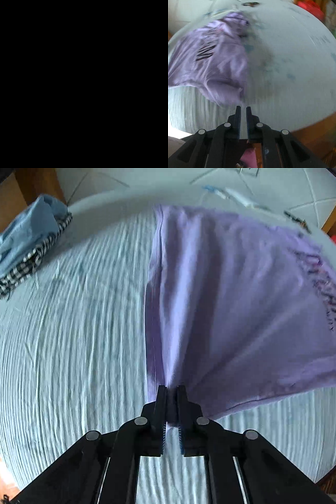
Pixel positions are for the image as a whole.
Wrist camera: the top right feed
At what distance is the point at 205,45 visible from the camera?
27.9 centimetres

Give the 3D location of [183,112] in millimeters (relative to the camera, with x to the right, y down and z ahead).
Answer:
(-255, 105, 216)

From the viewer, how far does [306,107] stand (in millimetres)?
186

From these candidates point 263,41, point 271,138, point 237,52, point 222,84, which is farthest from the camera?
point 263,41

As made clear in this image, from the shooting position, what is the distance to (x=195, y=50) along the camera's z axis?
0.28m

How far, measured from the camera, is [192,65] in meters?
0.25

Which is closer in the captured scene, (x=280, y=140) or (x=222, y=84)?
(x=280, y=140)

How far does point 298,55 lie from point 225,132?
280mm

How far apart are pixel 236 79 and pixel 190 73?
195 millimetres

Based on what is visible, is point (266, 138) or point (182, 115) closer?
point (266, 138)

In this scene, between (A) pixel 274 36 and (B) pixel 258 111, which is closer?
(B) pixel 258 111

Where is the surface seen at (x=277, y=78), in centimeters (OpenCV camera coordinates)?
(7.0, -1.6, 21.8)

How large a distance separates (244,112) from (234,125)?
0.423 ft

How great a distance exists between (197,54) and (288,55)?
0.33 m

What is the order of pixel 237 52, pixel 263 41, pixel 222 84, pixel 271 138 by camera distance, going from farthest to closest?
pixel 263 41 → pixel 237 52 → pixel 222 84 → pixel 271 138

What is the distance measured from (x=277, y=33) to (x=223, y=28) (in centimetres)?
23.5

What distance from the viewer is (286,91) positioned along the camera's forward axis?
20.5cm

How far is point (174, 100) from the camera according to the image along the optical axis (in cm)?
23.4

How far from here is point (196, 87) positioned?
0.24 m

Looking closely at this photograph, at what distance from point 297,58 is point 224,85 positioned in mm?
233

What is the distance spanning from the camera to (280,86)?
0.691 ft

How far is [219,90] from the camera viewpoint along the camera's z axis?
175 millimetres

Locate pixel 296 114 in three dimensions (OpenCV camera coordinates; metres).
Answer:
(0.120, 0.076, 0.185)
